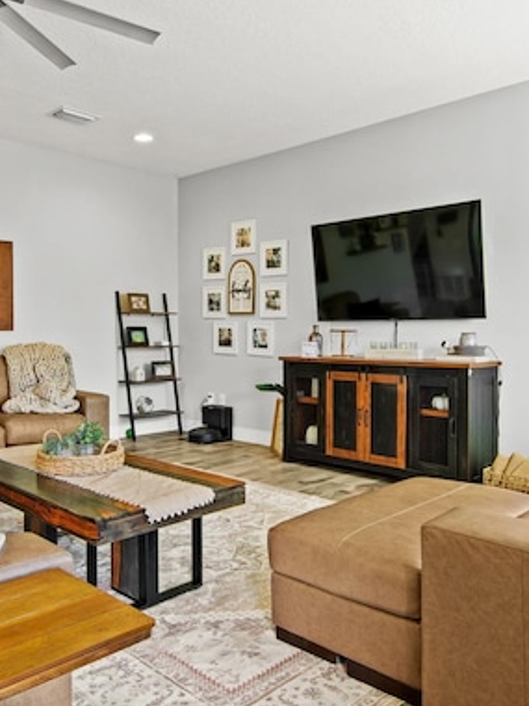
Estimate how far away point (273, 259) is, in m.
5.984
